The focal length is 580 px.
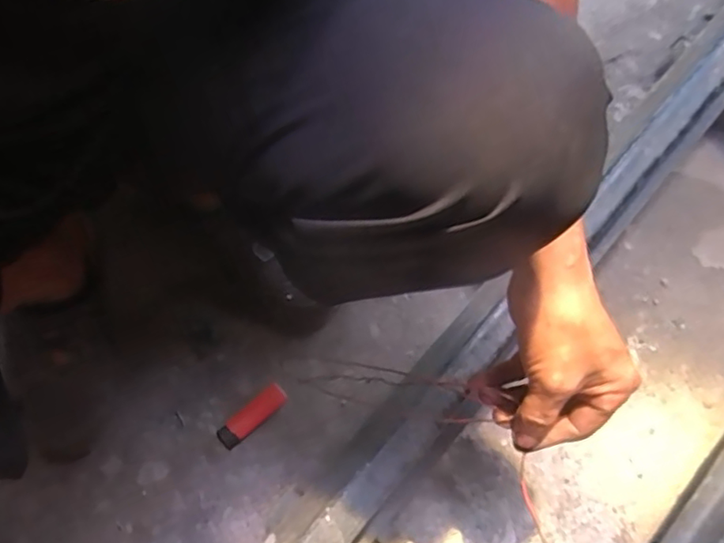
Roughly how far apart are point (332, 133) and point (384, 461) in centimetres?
30.6

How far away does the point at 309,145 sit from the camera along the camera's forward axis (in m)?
0.282

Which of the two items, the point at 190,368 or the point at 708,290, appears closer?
the point at 190,368

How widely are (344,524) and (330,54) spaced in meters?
0.354

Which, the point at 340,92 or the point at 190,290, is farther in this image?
the point at 190,290

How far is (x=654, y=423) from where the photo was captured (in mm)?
603

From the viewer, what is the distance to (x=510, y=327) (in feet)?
1.753

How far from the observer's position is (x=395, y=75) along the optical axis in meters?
0.261

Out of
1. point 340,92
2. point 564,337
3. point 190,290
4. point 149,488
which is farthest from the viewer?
point 190,290

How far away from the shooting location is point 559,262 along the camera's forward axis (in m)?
0.377

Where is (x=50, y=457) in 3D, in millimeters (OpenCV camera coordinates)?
(-315, 187, 539)

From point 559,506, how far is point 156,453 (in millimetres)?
402

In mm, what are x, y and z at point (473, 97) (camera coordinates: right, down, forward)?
(43, -68, 249)

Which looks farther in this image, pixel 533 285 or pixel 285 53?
pixel 533 285

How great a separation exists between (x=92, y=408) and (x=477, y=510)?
40.2 cm

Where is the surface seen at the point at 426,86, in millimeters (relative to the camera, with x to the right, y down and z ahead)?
(25, -75, 255)

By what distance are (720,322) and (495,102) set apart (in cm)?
52.2

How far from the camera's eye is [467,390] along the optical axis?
514mm

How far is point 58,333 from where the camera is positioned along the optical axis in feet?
1.708

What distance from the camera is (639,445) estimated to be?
59.3cm

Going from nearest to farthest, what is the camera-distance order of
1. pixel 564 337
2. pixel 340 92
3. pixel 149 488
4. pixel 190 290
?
pixel 340 92, pixel 564 337, pixel 149 488, pixel 190 290

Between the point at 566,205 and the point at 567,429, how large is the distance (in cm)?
20.2

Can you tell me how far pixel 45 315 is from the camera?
52.2cm
